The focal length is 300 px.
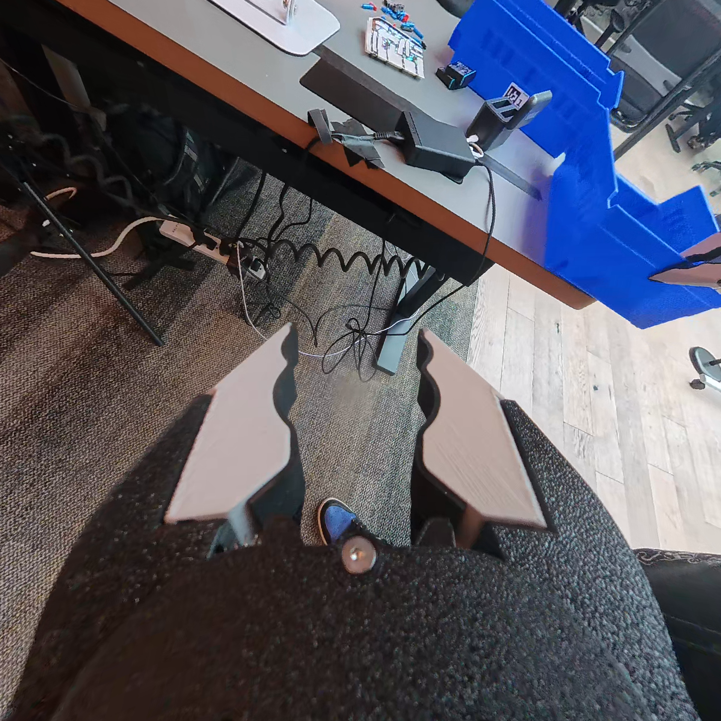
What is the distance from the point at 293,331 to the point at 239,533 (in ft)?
0.270

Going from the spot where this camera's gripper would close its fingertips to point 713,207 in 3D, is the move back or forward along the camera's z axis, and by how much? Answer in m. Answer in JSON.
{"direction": "forward", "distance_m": 3.042}

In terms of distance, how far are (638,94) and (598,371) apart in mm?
1719

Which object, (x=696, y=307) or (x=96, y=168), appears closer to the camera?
(x=696, y=307)

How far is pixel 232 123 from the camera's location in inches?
16.33

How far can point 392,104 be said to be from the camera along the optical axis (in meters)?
0.451

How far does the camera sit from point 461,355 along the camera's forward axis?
1223 millimetres

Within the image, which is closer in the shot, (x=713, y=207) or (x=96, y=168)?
(x=96, y=168)

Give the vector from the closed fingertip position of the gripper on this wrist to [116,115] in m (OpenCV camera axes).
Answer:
(-0.624, -0.611, 0.620)

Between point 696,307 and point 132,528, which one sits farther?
point 696,307

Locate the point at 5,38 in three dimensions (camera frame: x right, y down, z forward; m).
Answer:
(-0.824, -0.748, 0.702)

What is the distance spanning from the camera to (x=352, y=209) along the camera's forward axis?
0.493 metres

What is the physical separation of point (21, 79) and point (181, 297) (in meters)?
0.626

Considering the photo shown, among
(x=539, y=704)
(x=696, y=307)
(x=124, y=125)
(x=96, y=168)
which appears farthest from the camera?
(x=124, y=125)

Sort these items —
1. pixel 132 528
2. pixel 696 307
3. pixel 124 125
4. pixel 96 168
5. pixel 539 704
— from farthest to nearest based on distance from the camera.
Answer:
1. pixel 124 125
2. pixel 96 168
3. pixel 696 307
4. pixel 132 528
5. pixel 539 704

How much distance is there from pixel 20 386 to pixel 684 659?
1174mm

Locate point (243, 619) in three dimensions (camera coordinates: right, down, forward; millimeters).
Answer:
(-17, 38, 44)

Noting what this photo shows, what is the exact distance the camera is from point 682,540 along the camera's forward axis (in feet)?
4.152

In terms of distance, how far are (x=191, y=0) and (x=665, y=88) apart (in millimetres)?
2639

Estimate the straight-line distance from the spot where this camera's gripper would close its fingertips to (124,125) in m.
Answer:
1.077

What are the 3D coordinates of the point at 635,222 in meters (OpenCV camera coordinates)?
(0.305, -0.153, 0.336)

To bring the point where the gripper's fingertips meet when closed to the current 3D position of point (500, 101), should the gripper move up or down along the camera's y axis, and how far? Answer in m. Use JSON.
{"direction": "up", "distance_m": 0.391}

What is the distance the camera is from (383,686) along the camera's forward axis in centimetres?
3.9

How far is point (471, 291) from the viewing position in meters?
1.384

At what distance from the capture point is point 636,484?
1.294 meters

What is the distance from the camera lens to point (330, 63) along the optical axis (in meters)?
0.432

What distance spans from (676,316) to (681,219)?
19.1cm
